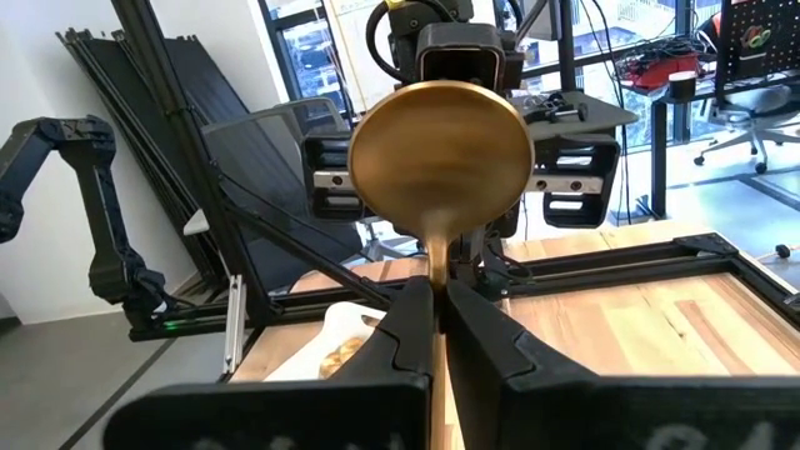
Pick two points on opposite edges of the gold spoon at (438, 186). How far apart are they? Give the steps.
Actual size ≈ 4.5 cm
Opposite edges: (356, 130), (489, 222)
Size in the image = √((489 - 356)² + (222 - 130)²) = 162 px
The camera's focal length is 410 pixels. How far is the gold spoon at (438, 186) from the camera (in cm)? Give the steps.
Distance = focal length · actual size / size in the image = 410 · 4.5 / 162 = 11.4 cm
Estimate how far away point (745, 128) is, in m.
2.781
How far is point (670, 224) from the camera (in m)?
0.695
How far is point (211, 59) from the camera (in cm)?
303.0
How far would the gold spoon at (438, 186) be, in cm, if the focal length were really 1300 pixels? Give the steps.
Distance = focal length · actual size / size in the image = 1300 · 4.5 / 162 = 36.1 cm
